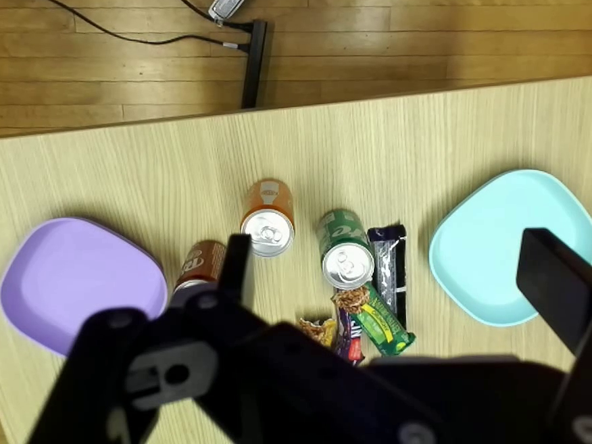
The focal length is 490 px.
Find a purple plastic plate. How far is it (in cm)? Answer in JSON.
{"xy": [80, 272], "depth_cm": 62.0}
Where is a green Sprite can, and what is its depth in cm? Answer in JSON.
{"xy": [344, 247], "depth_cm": 51.0}
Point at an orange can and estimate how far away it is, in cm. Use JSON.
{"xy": [266, 223], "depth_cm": 50.1}
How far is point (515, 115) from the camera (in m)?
0.575
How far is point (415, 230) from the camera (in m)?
0.618
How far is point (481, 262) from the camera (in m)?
0.633
